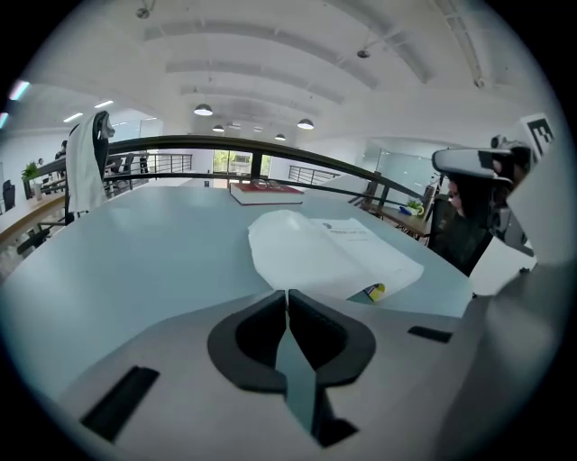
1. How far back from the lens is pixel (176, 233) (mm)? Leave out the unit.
250
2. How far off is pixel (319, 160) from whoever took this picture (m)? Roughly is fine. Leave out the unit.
0.88
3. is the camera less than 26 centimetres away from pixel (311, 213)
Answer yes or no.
no
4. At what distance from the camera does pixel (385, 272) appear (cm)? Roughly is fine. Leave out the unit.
24
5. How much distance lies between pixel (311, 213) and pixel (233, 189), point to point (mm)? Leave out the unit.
319
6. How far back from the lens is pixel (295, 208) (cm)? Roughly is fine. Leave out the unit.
55
